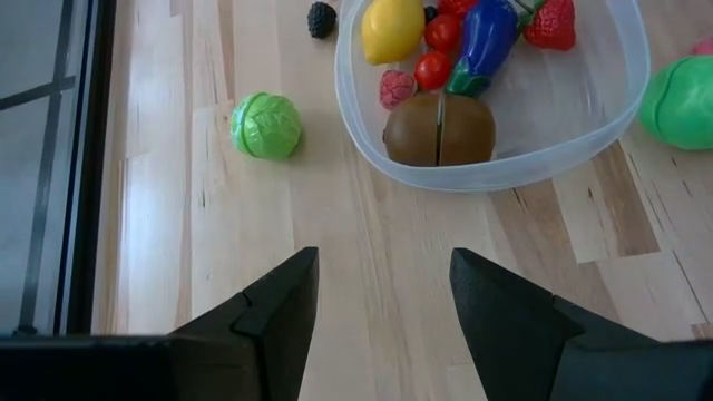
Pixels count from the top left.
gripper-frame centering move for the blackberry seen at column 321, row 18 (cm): left: 4, then up: 10
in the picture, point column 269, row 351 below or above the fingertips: below
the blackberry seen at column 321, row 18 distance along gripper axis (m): 0.23
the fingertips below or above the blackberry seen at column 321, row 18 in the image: below
